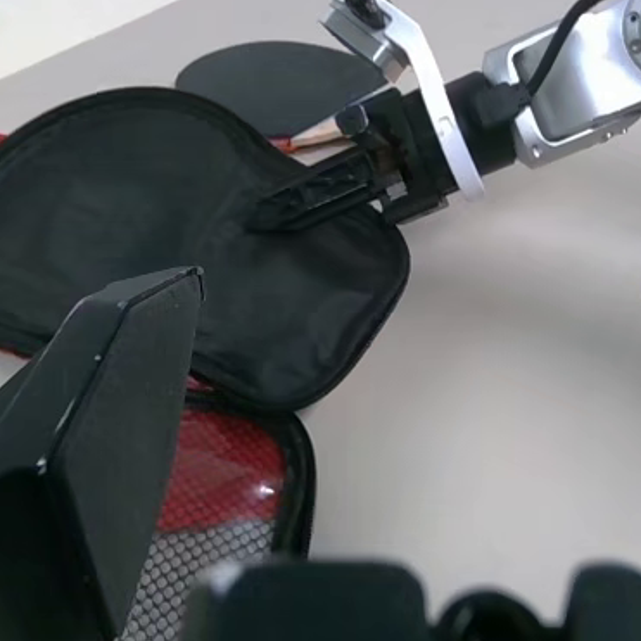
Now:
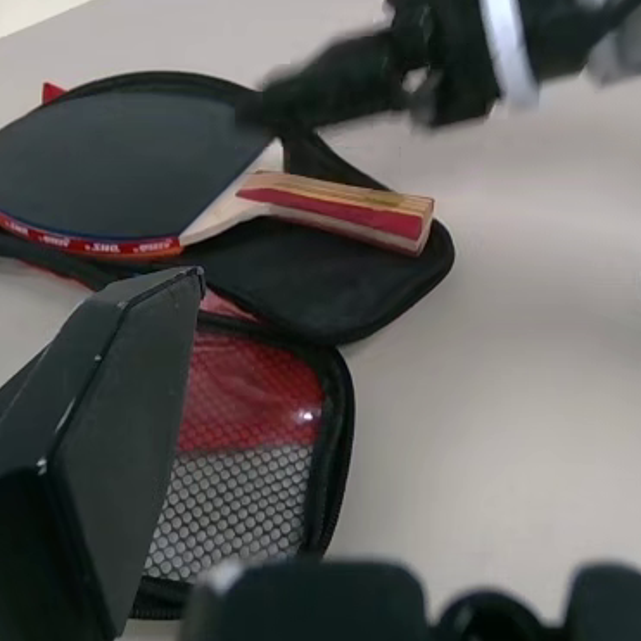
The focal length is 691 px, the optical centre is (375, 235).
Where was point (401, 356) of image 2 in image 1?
[362, 423]
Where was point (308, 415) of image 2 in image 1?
[269, 489]
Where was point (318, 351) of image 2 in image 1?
[278, 418]
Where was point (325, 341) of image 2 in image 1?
[284, 405]
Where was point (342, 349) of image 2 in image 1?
[301, 414]
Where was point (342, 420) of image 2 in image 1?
[303, 494]
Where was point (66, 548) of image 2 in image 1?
on the gripper
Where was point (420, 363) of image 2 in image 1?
[380, 430]
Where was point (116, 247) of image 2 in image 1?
hidden
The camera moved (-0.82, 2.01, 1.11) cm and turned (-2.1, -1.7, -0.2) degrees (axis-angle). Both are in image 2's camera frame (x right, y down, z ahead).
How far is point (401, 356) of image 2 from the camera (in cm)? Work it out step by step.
Match in image 1: (362, 423)
Lens distortion: small
With the camera's turn undone = (362, 423) rotated by (2.1, 1.7, 0.2) degrees = (382, 396)
Parallax in y = 396 - 356 = 40 px
Pixels from centre = 396 - 235 = 161 px
Depth = (focal length × move down - pixels from centre × move ahead) / parallax = (691 × 2.01 - 161 × 1.11) / 40 = (1388.91 - 178.71) / 40 = 1210.2 / 40 = 30.3 cm
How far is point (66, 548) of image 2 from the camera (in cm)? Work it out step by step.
Match in image 1: it moves with the camera, so can't triangulate
Depth ≈ 6.2 cm
